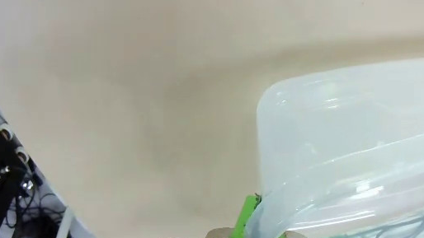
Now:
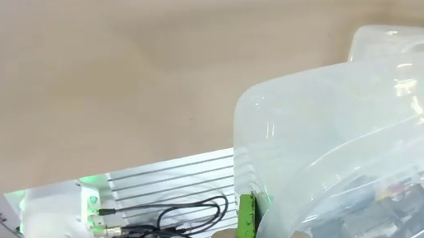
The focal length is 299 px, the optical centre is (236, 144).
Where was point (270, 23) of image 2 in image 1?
out of view
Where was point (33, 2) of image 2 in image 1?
out of view
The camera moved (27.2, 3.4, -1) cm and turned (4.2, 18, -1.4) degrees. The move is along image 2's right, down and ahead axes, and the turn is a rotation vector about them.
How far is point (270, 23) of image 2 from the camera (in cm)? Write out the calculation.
Match in image 1: out of view, so can't triangulate
Depth ≈ 34.2 cm
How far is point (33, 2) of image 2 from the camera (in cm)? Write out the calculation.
Match in image 1: out of view, so can't triangulate
Depth ≈ 21.6 cm
